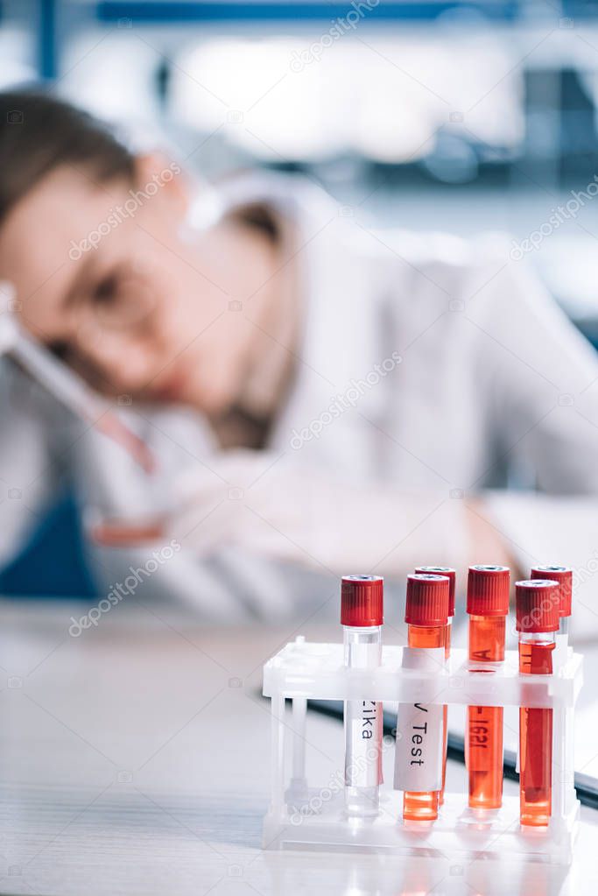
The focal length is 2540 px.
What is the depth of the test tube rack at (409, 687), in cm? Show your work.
Endpoints: (272, 743), (572, 759)
True span ≈ 10.2 cm
Apparent span = sqrt((572 - 272)^2 + (759 - 743)^2) = 300 px
Distance = focal length * true span / apparent span = 2540 * 10.2 / 300 = 86.4 cm
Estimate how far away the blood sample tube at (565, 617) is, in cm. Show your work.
Endpoints: (532, 569), (564, 662)
True span ≈ 3.4 cm
Apparent span = sqrt((564 - 532)^2 + (662 - 569)^2) = 98 px
Distance = focal length * true span / apparent span = 2540 * 3.4 / 98 = 88.1 cm
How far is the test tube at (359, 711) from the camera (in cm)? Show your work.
Endpoints: (362, 576), (362, 815)
True span ≈ 8.2 cm
Apparent span = 815 - 576 = 239 px
Distance = focal length * true span / apparent span = 2540 * 8.2 / 239 = 87.1 cm
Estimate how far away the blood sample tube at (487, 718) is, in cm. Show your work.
Endpoints: (488, 566), (487, 810)
True span ≈ 8.3 cm
Apparent span = sqrt((488 - 487)^2 + (810 - 566)^2) = 244 px
Distance = focal length * true span / apparent span = 2540 * 8.3 / 244 = 86.4 cm
